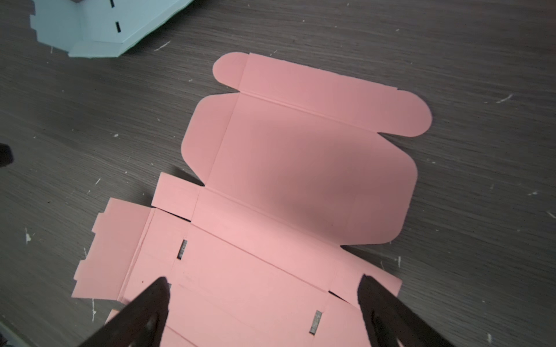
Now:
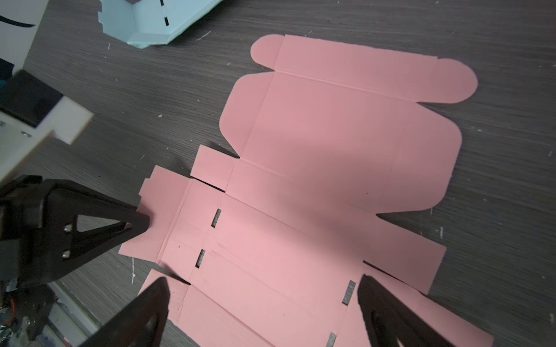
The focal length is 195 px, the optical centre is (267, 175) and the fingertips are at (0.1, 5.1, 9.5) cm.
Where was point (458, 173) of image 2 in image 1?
[414, 204]
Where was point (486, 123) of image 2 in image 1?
[439, 156]
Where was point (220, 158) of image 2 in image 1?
[183, 186]
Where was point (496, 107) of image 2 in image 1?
[447, 141]
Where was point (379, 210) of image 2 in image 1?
[343, 242]
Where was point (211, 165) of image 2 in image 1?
[174, 194]
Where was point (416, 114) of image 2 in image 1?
[377, 145]
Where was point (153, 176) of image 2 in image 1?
[108, 210]
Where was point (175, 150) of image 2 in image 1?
[134, 175]
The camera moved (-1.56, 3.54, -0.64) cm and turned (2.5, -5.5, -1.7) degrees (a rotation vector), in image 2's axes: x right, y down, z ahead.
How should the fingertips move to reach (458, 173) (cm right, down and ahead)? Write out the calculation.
Same point in image 1: (414, 204)
Lens distortion: small
With the camera's turn undone = (414, 204) rotated by (-2.5, 5.5, 1.7) degrees = (446, 221)
Shift in y = 221 - 173 = 48 px
Pixels from centre = 221 - 175 = 46 px
Depth = (focal length * move down - pixels from centre * move ahead) / shift = (195 * 3.54 - 46 * (-0.64)) / 48 = (690.3 - (-29.44)) / 48 = 719.74 / 48 = 15.0 cm
Right of the camera = (x - centre x) * depth / focal length = (458 - 267) * 15.0 / 195 = 14.7 cm
Down from the camera = (y - centre y) * depth / focal length = (173 - 175) * 15.0 / 195 = -0.2 cm
Offset = (right, down, depth) - fingertips = (14.7, -0.2, 15.0) - (0.1, 5.1, 9.5) = (14.6, -5.3, 5.5) cm
Would closing now pinch that exact spot? no
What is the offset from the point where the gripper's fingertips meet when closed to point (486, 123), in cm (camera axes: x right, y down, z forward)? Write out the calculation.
Same point in image 1: (439, 156)
Lens distortion: small
With the camera's turn undone = (439, 156) rotated by (-2.5, 5.5, 1.7) degrees = (475, 169)
Shift in y = 169 - 123 = 46 px
Pixels from centre = 169 - 175 = -6 px
Depth = (focal length * move down - pixels from centre * move ahead) / shift = (195 * 3.54 - (-6) * (-0.64)) / 46 = (690.3 - 3.84) / 46 = 686.46 / 46 = 14.9 cm
Right of the camera ~ 16.8 cm
Down from the camera ~ -3.7 cm
Offset = (right, down, depth) - fingertips = (16.8, -3.7, 14.9) - (0.1, 5.1, 9.5) = (16.7, -8.8, 5.4) cm
Would closing now pinch that exact spot? no
